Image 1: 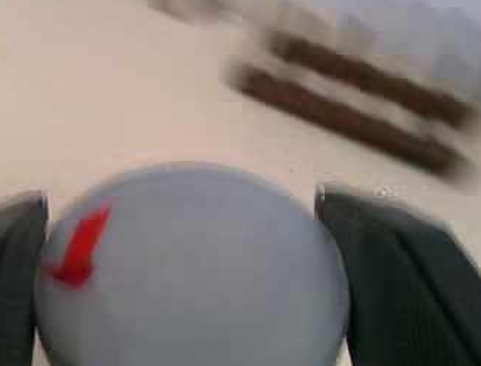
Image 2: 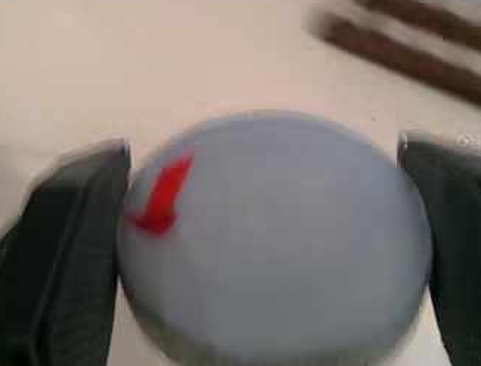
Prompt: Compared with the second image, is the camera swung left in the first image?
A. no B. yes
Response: A.

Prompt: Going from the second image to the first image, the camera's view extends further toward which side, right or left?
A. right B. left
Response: A.

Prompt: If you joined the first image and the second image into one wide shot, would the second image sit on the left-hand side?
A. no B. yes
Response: B.

